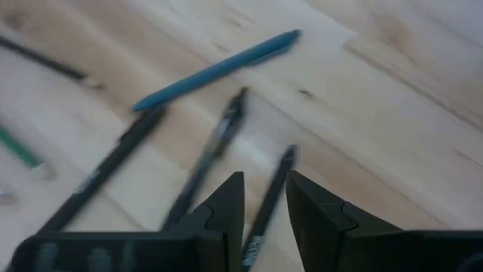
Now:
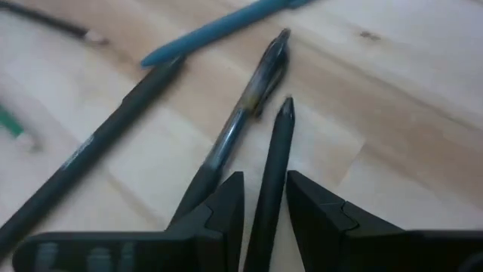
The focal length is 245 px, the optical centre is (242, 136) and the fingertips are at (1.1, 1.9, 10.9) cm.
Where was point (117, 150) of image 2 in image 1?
[114, 180]
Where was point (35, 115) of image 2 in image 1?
[45, 148]
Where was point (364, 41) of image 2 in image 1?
[302, 97]
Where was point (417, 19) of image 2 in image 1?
[342, 82]
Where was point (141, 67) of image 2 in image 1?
[132, 111]
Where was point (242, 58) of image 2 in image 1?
[209, 105]
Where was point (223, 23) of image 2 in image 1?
[197, 78]
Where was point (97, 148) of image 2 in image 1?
[100, 179]
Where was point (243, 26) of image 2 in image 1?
[212, 81]
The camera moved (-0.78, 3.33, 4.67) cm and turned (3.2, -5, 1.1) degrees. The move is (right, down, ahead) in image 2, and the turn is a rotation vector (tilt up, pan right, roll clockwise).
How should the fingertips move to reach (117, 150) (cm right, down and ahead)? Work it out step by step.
Match in image 1: (114, 180)
Lens distortion: small
Corrected for the turn = (114, 180) rotated by (-3.2, 5, -1.1) degrees = (140, 194)
Parallax in y = 194 − 150 = 44 px
Pixels from centre = 194 − 136 = 58 px
Depth = (focal length × move down − pixels from centre × move ahead) ÷ parallax = (245 × 3.33 − 58 × 4.67) ÷ 44 = (815.85 − 270.86) ÷ 44 = 544.99 ÷ 44 = 12.4 cm
Right of the camera = (x − centre x) × depth ÷ focal length = (117 − 242) × 12.4 ÷ 245 = -6.3 cm
Down from the camera = (y − centre y) × depth ÷ focal length = (150 − 136) × 12.4 ÷ 245 = 0.7 cm
Offset = (right, down, depth) − fingertips = (-6.3, 0.7, 12.4) − (1.1, 1.9, 10.9) = (-7.4, -1.2, 1.5) cm
Between the fingers? no
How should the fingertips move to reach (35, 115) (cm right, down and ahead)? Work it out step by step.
Match in image 1: (45, 148)
Lens distortion: small
Corrected for the turn = (45, 148) rotated by (-3.2, 5, -1.1) degrees = (78, 164)
Parallax in y = 164 − 115 = 49 px
Pixels from centre = 164 − 136 = 28 px
Depth = (focal length × move down − pixels from centre × move ahead) ÷ parallax = (245 × 3.33 − 28 × 4.67) ÷ 49 = (815.85 − 130.76) ÷ 49 = 685.09 ÷ 49 = 14.0 cm
Right of the camera ≈ -12.0 cm
Down from the camera ≈ -1.2 cm
Offset = (right, down, depth) − fingertips = (-12.0, -1.2, 14.0) − (1.1, 1.9, 10.9) = (-13.1, -3.1, 3.1) cm
Between the fingers? no
